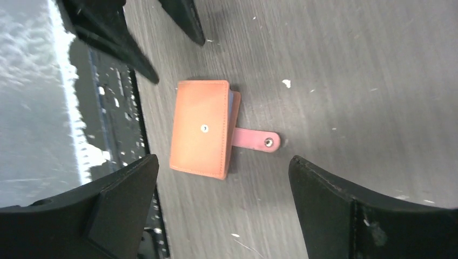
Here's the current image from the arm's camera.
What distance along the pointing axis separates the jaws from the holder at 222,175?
Roughly 43mm.

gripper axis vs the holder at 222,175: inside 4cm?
No.

